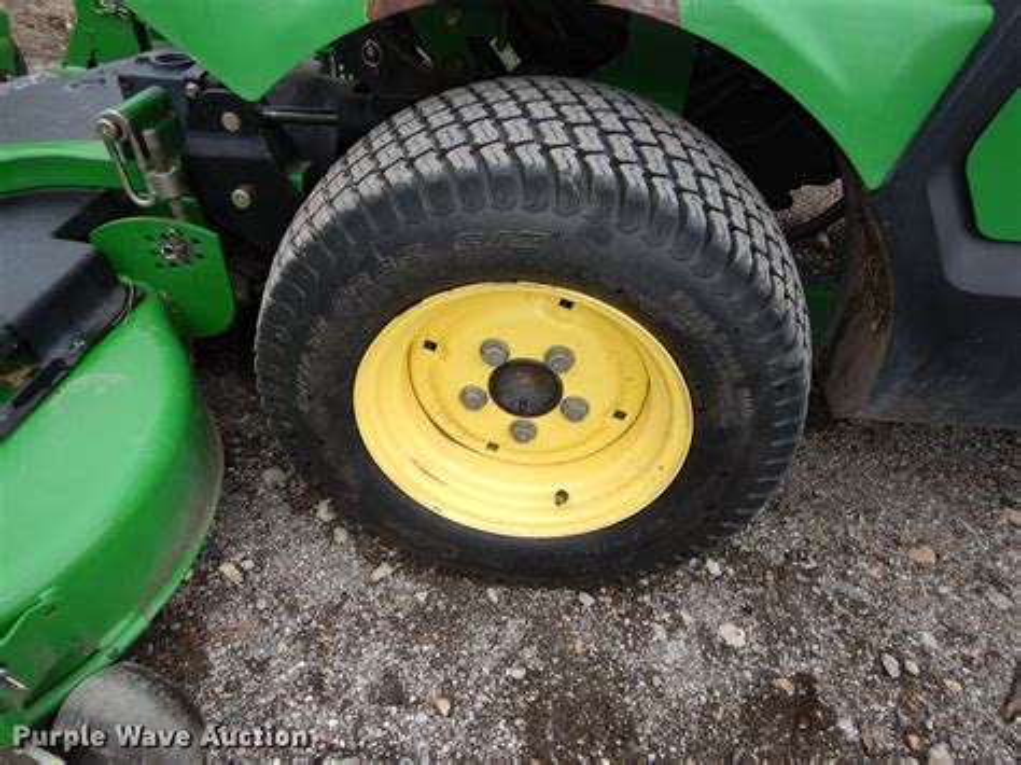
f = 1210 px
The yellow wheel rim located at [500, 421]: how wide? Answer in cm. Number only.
36
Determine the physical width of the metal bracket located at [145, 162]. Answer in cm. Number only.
6
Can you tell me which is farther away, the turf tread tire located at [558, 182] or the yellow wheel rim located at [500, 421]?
yellow wheel rim
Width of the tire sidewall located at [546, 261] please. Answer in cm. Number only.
47
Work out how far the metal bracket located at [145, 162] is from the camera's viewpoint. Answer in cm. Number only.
130
